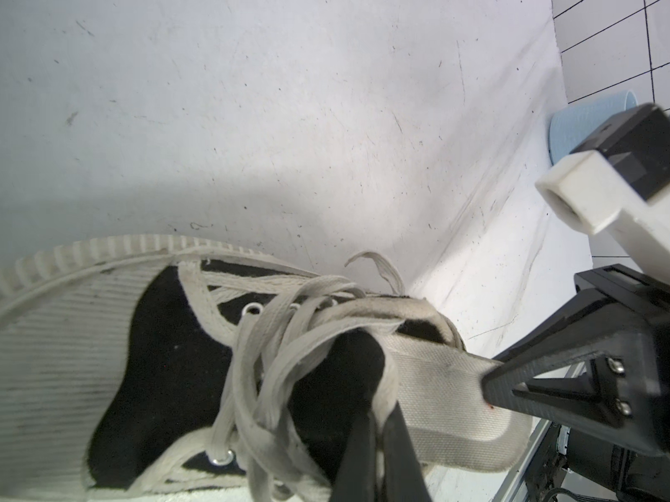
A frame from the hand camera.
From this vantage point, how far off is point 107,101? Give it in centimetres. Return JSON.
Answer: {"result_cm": 14.0}
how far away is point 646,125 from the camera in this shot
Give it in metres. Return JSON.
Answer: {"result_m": 0.095}
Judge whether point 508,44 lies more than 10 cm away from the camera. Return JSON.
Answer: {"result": true}
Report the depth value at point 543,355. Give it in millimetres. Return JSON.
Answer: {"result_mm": 128}
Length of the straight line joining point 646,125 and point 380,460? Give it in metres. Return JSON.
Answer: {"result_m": 0.148}
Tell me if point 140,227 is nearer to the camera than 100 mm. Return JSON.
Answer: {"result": false}
